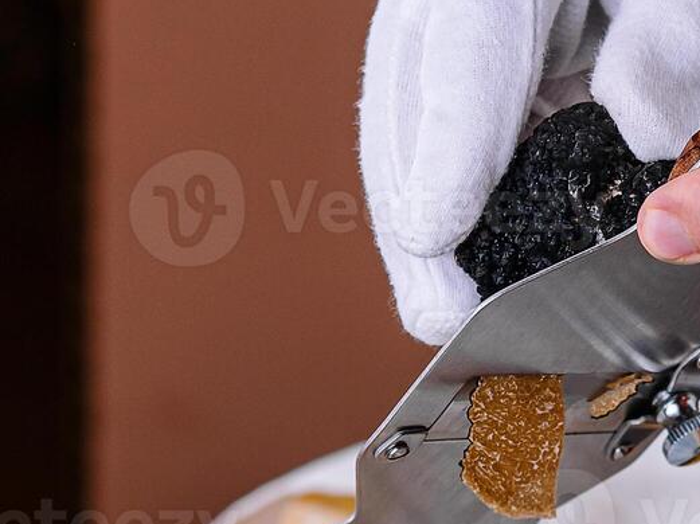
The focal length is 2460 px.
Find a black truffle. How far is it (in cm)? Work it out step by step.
Pixel: (558, 198)
Opposite edges: (469, 273), (625, 141)
Size in pixels = √((625 − 469)² + (273 − 141)²) = 204 px
True size ≈ 4.3 cm
Depth = focal length × true size / size in pixels = 2460 × 4.3 / 204 = 51.9 cm
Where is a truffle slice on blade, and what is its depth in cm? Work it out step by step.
Pixel: (516, 444)
Opposite edges: (513, 517), (517, 375)
Size in pixels = √((517 − 513)² + (517 − 375)²) = 142 px
True size ≈ 3.2 cm
Depth = focal length × true size / size in pixels = 2460 × 3.2 / 142 = 55.4 cm
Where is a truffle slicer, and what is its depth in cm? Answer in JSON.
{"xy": [550, 339], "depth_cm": 52.0}
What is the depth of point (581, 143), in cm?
51.6
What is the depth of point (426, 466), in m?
0.55
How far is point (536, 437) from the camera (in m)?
0.55
